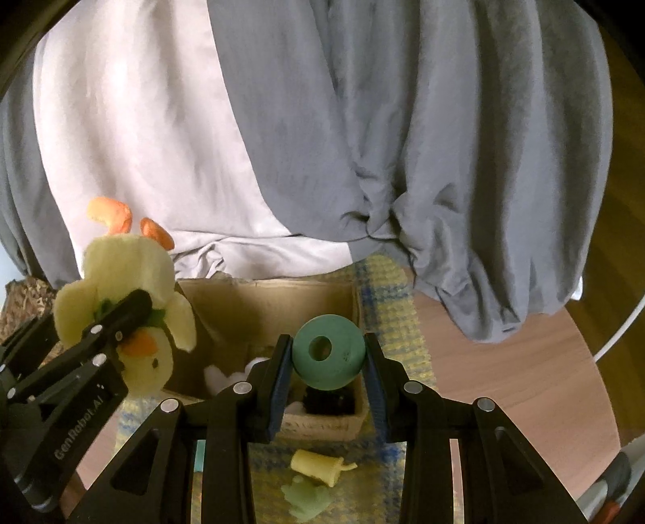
- How far does the camera sit from the point at (210, 250), in mm?
= 484
- Need to know the nearer one: the point at (378, 479) or the point at (478, 192).
= point at (378, 479)
- Estimate the camera's range to the point at (329, 63). Use mm.
= 233
- So how far away from us is the point at (383, 200) in this picture, in mm?
= 406
- Say which is more distant from the camera: the point at (485, 292) or the point at (513, 301).
= point at (485, 292)
